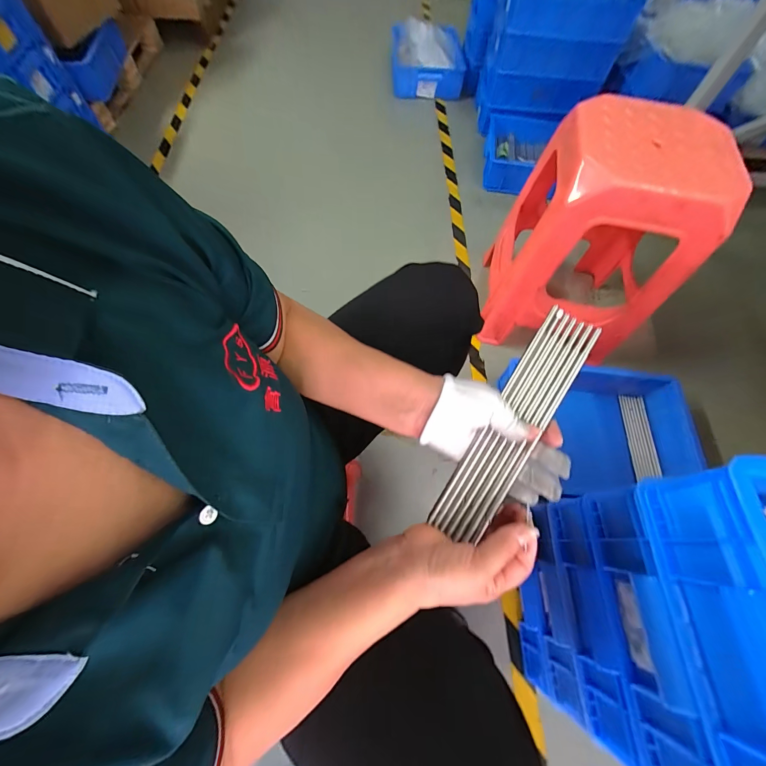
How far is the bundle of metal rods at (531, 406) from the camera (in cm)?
32.4
